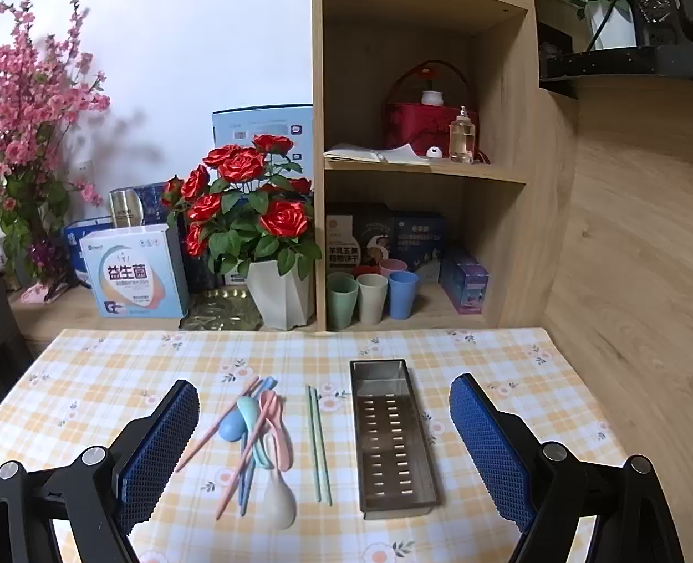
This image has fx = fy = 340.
farther from camera: pixel <98, 237> or pixel <346, 543>? Answer in JSON. -> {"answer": "pixel <98, 237>"}
What's the spatial distance between pixel <346, 543> and pixel <98, 237>? (in centimetres) A rough figure will do. Answer in JSON. -> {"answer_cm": 84}
Is pixel <421, 408> nearer the camera than pixel <473, 471>, or is it the reverse? Answer in JSON. -> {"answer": "pixel <473, 471>"}
